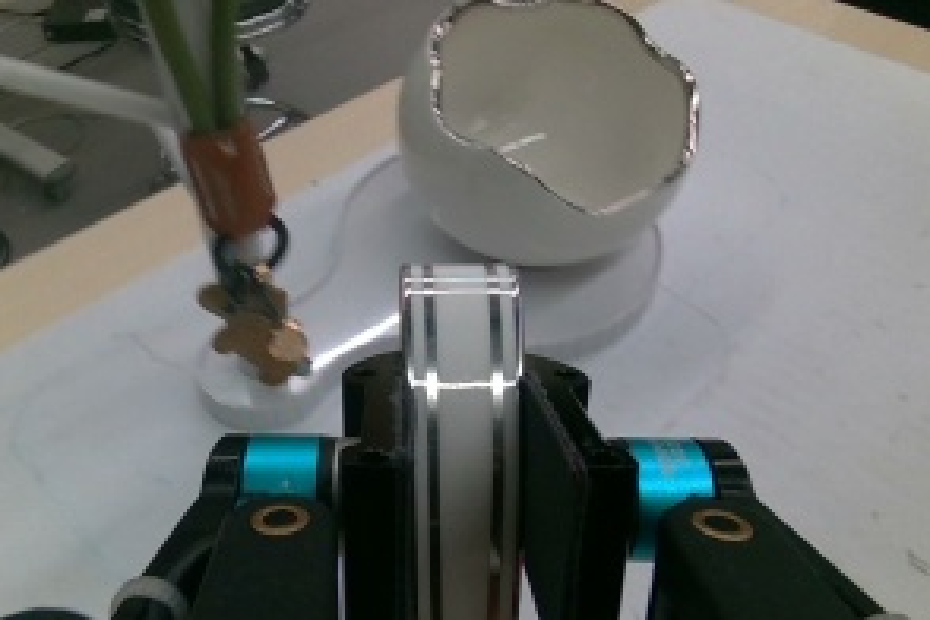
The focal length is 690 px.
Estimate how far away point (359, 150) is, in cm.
46.3
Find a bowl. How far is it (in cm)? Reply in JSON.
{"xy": [548, 105], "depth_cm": 35.2}
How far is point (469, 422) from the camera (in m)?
0.09
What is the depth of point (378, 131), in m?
0.48
